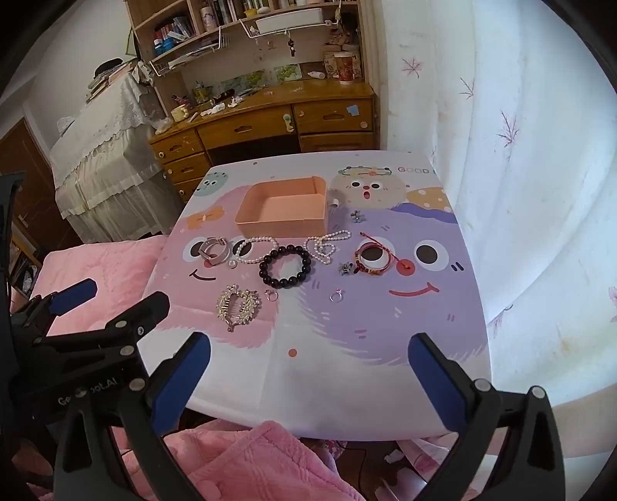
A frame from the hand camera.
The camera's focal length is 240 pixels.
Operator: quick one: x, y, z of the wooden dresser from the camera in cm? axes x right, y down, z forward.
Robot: (7.3, -63.4, 85.5)
